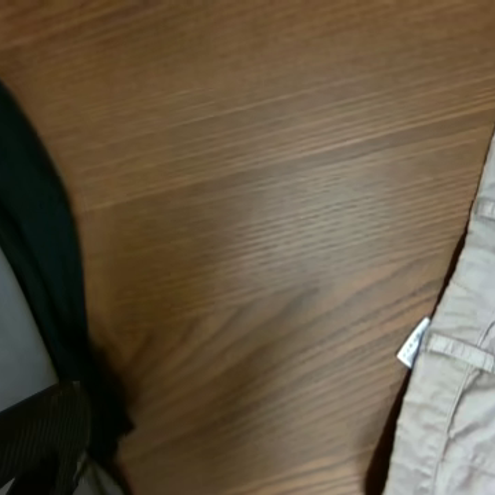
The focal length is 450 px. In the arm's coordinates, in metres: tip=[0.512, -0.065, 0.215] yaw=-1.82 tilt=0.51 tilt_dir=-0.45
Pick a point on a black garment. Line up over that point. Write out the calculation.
Black garment: pixel (13, 206)
Spot straight below the gripper: (266, 311)
Error right in the picture ~ -0.156 m
Error up in the picture ~ 0.066 m
Picture right, in the arm's axes = (cos(yaw), sin(yaw)) = (cos(-1.82), sin(-1.82)) = (-0.247, -0.969)
Picture up, in the arm's axes = (-sin(yaw), cos(yaw)) = (0.969, -0.247)
Move = error right * picture right + error up * picture up = -0.156 * (-0.247, -0.969) + 0.066 * (0.969, -0.247) = (0.102, 0.135) m
New position = tip + move = (0.512, -0.065) + (0.102, 0.135) = (0.614, 0.070) m
Length of the move = sqrt(0.102**2 + 0.135**2) = 0.169 m
Already lined up (within 0.02 m)? 0.169 >= 0.02, so no
